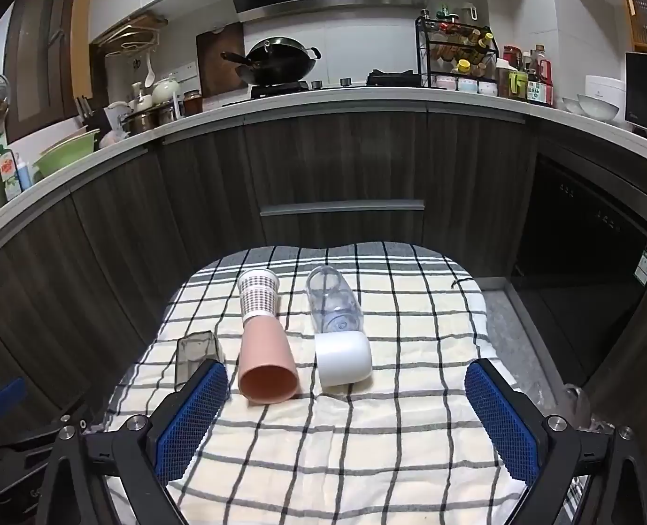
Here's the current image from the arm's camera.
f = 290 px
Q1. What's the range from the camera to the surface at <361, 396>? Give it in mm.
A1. 325 millimetres

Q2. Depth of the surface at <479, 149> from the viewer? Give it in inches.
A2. 32.0 inches

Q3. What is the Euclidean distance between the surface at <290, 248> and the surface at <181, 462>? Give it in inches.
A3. 23.8 inches

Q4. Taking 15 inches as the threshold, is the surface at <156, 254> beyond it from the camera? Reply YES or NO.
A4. YES

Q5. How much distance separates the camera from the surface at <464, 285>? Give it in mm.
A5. 482 millimetres

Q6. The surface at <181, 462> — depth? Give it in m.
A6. 0.063 metres

